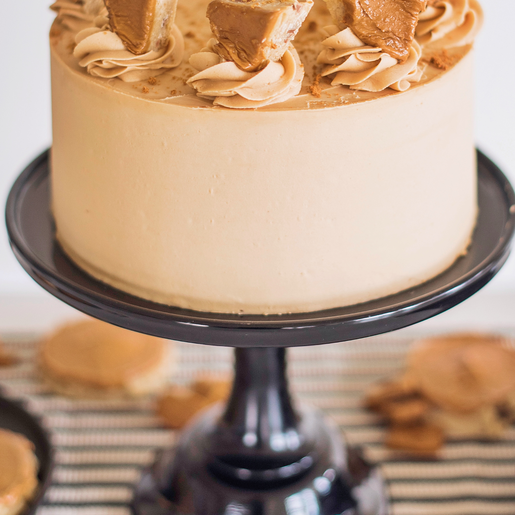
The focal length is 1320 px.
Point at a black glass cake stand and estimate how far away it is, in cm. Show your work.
Pixel: (259, 441)
Endpoints: (5, 219), (386, 500)
Apparent size = √((386 − 5)² + (500 − 219)²) = 473 px
Actual size ≈ 24.4 cm
Depth = focal length × actual size ÷ apparent size = 1320 × 24.4 ÷ 473 = 68.1 cm
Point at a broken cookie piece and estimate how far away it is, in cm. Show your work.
Pixel: (255, 26)
Endpoints: (212, 33), (306, 16)
Apparent size = √((306 − 212)² + (33 − 16)²) = 96 px
Actual size ≈ 4.0 cm
Depth = focal length × actual size ÷ apparent size = 1320 × 4.0 ÷ 96 = 55.0 cm
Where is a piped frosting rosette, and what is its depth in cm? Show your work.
Pixel: (245, 81)
Endpoints: (188, 79), (301, 82)
Apparent size = √((301 − 188)² + (82 − 79)²) = 113 px
Actual size ≈ 4.8 cm
Depth = focal length × actual size ÷ apparent size = 1320 × 4.8 ÷ 113 = 56.1 cm
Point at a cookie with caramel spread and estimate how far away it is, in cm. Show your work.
Pixel: (102, 361)
Endpoints: (40, 356), (167, 366)
Apparent size = √((167 − 40)² + (366 − 356)²) = 127 px
Actual size ≈ 7.6 cm
Depth = focal length × actual size ÷ apparent size = 1320 × 7.6 ÷ 127 = 79.0 cm
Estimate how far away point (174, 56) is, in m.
0.595
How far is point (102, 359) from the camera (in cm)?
79.0
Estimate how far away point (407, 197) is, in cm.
58.5
